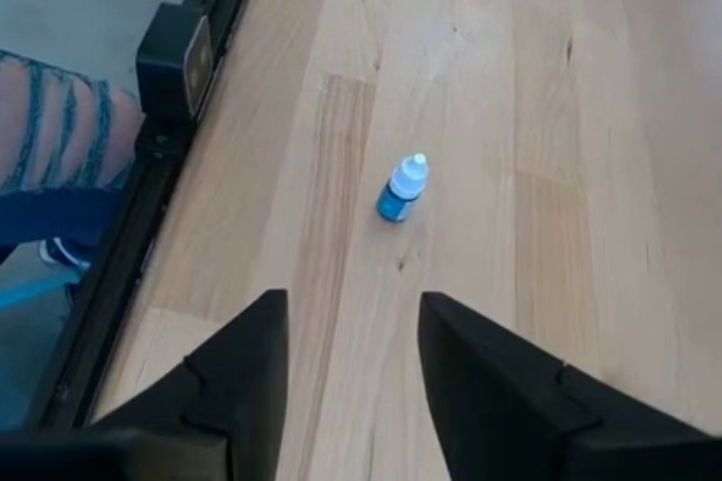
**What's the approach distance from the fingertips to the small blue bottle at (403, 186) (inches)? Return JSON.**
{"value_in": 7.3}

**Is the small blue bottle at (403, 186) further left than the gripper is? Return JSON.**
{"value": false}

